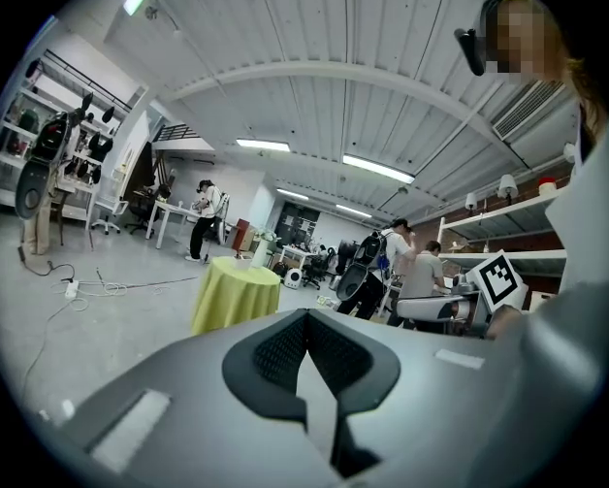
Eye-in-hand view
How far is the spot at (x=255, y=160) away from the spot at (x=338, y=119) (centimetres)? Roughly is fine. Around 307 centimetres, point to point.
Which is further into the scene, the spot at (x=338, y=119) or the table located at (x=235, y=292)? The more distant is the spot at (x=338, y=119).
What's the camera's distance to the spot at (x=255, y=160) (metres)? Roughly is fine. Looks like 3.98 metres.
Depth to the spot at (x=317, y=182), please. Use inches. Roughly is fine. 171 inches, roughly.
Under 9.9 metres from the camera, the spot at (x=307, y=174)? Yes
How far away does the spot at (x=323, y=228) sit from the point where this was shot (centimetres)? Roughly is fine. 512 centimetres, roughly.
